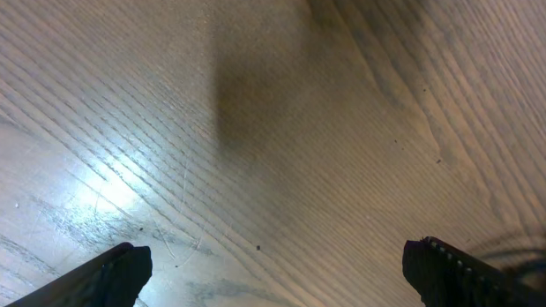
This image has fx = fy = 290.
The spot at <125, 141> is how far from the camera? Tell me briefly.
Close to 0.194 m.

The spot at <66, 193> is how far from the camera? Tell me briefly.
Close to 0.192 m.

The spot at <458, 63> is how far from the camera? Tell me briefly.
Close to 0.235 m.

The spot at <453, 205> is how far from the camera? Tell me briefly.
Close to 0.263 m.

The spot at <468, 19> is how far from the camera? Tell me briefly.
Close to 0.230 m.

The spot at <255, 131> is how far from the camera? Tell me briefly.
Close to 0.211 m.

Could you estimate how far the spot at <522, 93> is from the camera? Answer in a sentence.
The depth is 0.255 m.

